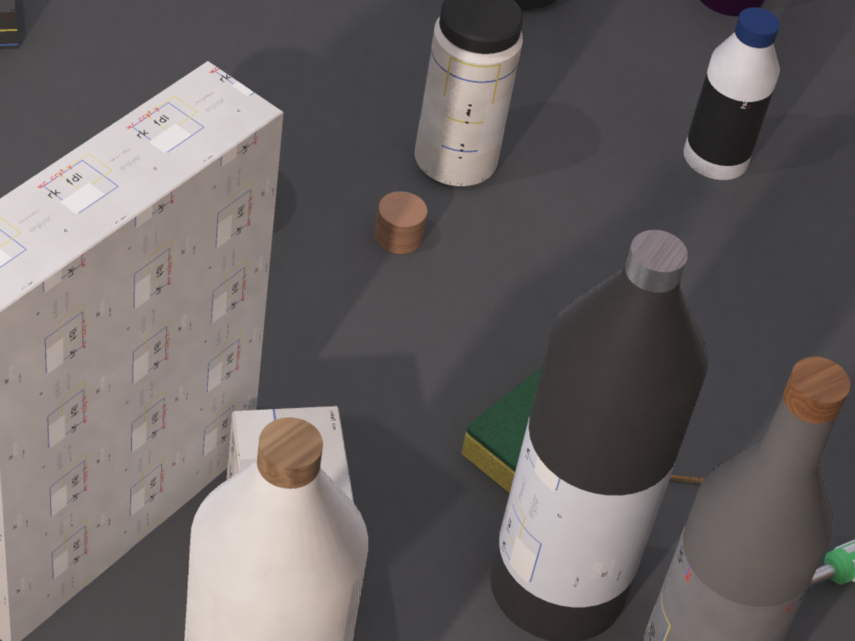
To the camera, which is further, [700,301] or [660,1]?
[660,1]

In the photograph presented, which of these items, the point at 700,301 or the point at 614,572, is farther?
the point at 700,301

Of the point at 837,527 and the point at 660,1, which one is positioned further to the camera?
the point at 660,1

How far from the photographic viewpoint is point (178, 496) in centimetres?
127.1

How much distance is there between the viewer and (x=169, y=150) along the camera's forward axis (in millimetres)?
1066

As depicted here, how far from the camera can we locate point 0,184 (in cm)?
145.0

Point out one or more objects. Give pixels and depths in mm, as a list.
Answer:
- jar (468, 89): 1425 mm
- bottle (735, 98): 1482 mm

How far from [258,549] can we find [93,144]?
247mm

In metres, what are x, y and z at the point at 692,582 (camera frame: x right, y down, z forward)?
(0.147, 0.145, 1.120)

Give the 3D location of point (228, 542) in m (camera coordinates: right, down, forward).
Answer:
(-0.095, 0.106, 0.964)

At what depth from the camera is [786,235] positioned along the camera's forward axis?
4.964ft

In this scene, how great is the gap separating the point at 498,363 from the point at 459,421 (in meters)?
0.061

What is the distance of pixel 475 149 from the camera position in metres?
1.471

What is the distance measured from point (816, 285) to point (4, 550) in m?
0.651

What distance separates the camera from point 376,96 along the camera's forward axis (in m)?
1.559

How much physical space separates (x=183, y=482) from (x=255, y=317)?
0.413 ft

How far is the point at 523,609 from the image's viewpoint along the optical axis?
1.241m

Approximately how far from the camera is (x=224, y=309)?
1174mm
